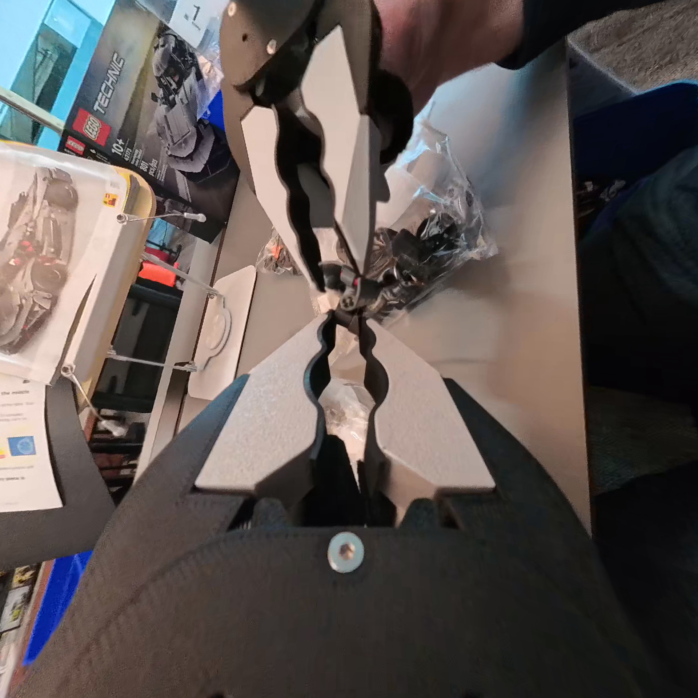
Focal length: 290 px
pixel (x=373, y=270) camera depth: 25 centimetres
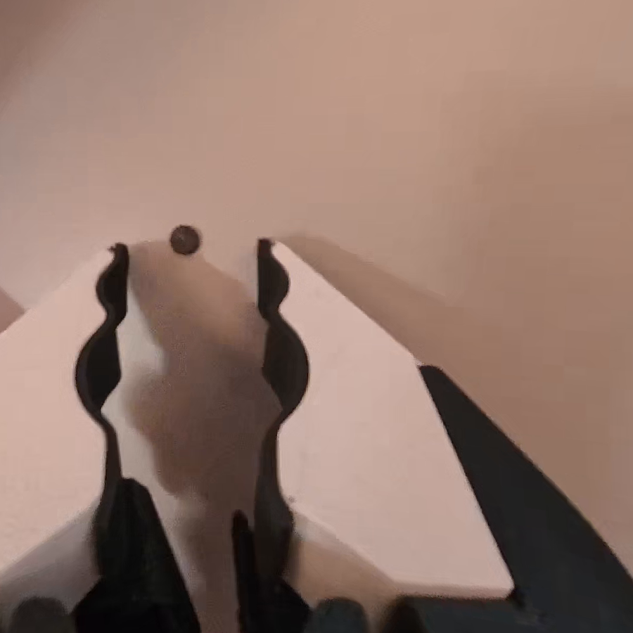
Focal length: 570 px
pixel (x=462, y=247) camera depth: 16 centimetres
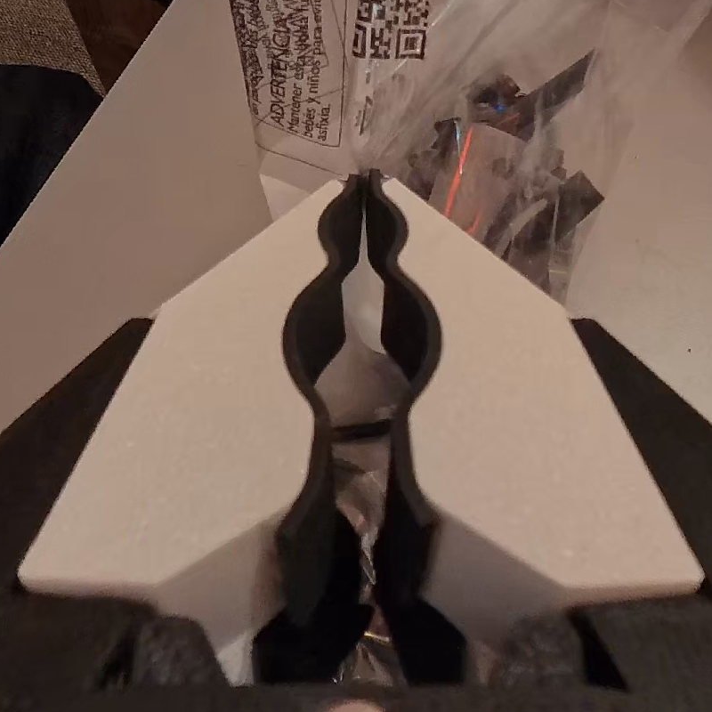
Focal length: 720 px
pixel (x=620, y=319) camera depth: 27 centimetres
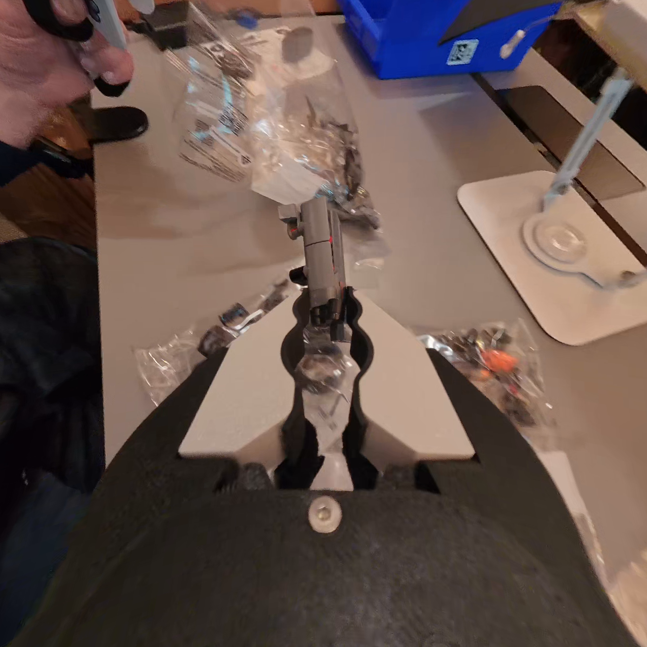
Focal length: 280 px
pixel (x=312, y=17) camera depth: 31 centimetres
